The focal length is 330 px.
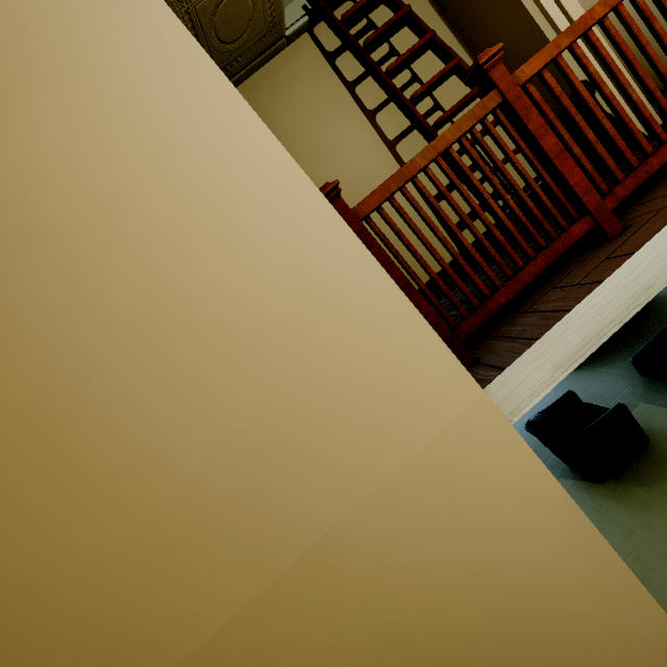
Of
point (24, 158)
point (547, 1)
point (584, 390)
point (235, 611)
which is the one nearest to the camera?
point (24, 158)

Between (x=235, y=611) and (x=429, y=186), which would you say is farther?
(x=429, y=186)

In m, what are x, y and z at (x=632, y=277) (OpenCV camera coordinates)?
(1.25, -0.23, 1.40)

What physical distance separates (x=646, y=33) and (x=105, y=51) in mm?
5564

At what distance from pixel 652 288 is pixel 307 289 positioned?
1.46 meters

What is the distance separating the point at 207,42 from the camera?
2578 millimetres

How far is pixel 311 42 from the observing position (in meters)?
3.25

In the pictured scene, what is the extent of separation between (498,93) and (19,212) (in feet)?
6.76

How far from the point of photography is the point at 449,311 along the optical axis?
264 centimetres

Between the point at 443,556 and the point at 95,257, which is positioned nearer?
the point at 95,257

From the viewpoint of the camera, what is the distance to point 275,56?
322 cm

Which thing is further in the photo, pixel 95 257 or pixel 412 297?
pixel 412 297

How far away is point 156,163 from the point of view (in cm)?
121

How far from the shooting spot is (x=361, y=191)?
3336 millimetres

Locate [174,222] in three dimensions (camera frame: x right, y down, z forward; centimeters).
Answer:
(-58, -41, 122)

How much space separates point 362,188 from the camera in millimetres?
3336

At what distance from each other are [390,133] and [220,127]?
265 cm

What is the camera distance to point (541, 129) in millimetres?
1598

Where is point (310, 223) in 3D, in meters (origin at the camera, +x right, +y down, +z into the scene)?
(-0.09, -0.42, 1.26)

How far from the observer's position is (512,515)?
4.50 feet

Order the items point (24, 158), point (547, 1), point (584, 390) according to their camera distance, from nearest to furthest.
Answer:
point (24, 158) < point (547, 1) < point (584, 390)

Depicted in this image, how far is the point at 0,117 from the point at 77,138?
256 mm

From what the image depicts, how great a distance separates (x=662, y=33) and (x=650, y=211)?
0.91 meters
